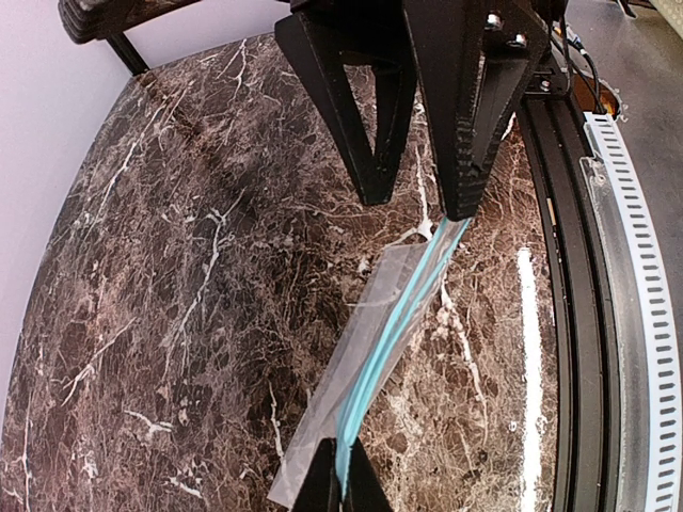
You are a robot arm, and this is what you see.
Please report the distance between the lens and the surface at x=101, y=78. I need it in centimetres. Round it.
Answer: ~61 cm
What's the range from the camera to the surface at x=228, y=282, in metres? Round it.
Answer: ~0.36 m
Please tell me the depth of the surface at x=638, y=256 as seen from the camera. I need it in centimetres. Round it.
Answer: ~26 cm
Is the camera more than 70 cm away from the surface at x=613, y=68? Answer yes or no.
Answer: no
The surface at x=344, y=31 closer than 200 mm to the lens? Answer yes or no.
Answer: yes
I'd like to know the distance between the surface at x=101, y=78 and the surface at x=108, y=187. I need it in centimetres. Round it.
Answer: ~33 cm
